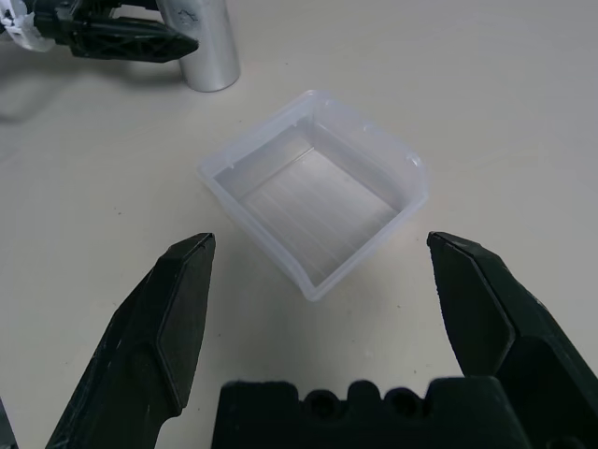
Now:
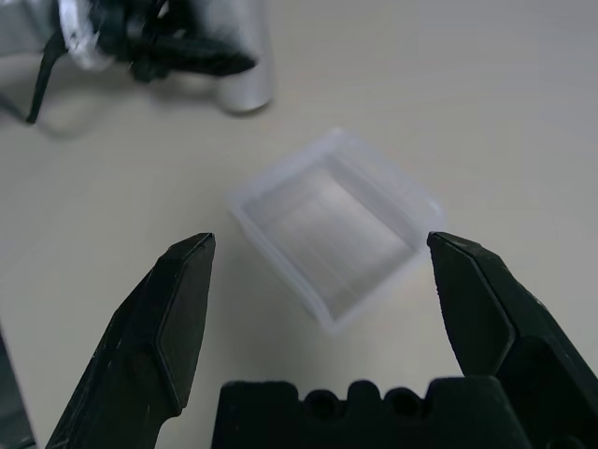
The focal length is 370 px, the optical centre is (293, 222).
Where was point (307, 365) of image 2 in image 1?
[295, 341]
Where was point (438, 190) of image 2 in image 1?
[421, 148]
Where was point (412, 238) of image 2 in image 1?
[398, 201]
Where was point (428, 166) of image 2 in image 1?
[408, 125]
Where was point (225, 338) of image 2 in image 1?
[204, 320]
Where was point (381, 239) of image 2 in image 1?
[365, 203]
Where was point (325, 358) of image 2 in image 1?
[314, 332]
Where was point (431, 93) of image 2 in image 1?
[406, 50]
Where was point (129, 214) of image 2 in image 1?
[91, 198]
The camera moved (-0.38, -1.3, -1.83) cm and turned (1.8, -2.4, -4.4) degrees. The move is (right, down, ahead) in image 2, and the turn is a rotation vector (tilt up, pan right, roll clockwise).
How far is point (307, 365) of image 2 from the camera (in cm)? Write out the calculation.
In image 1: (295, 341)
Lens distortion: small
With the camera's turn undone = (295, 341) rotated by (-1.8, 2.4, 4.4) degrees = (301, 354)
Shift in y = 354 − 365 = -11 px
Pixels from centre = 354 − 222 = 132 px
Depth = (focal length × move down − pixels from centre × move ahead) ÷ shift = (370 × (-1.3) − 132 × (-1.83)) ÷ (-11) = (-481 − (-241.56)) ÷ (-11) = -239.44 ÷ (-11) = 21.8 cm
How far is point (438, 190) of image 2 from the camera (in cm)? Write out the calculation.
In image 1: (421, 148)
Lens distortion: small
With the camera's turn undone = (421, 148) rotated by (-1.8, 2.4, 4.4) degrees = (443, 170)
Shift in y = 170 − 190 = -20 px
Pixels from centre = 170 − 222 = -52 px
Depth = (focal length × move down − pixels from centre × move ahead) ÷ shift = (370 × (-1.3) − (-52) × (-1.83)) ÷ (-20) = (-481 − 95.16) ÷ (-20) = -576.16 ÷ (-20) = 28.8 cm
